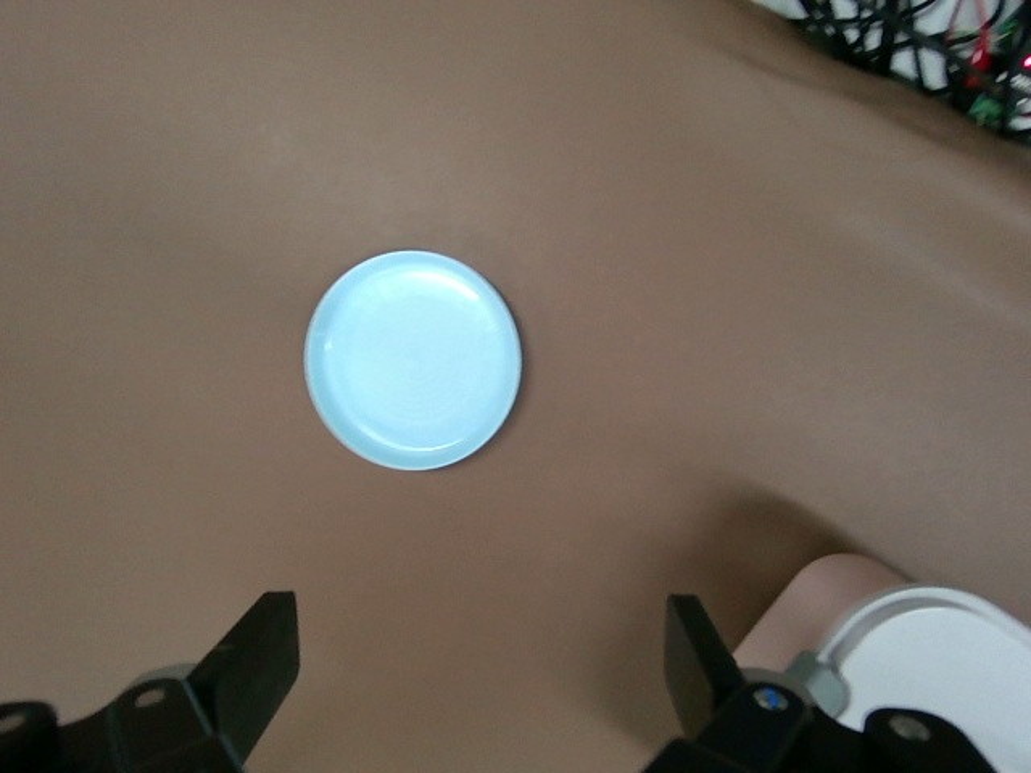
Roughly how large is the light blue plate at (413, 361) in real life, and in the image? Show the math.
Real size ≈ 18.5 cm
Edge pixels: (413, 252), (413, 469)
Size in pixels = 469 − 252 = 217 px
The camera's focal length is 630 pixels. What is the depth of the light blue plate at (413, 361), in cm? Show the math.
Depth = focal length × real size / size in pixels = 630 × 18.5 / 217 = 53.7 cm
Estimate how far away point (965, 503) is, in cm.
50.8
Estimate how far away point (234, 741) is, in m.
0.121
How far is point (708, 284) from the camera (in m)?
0.513
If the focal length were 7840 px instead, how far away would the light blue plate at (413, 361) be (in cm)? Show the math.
Depth = focal length × real size / size in pixels = 7840 × 18.5 / 217 = 668.4 cm
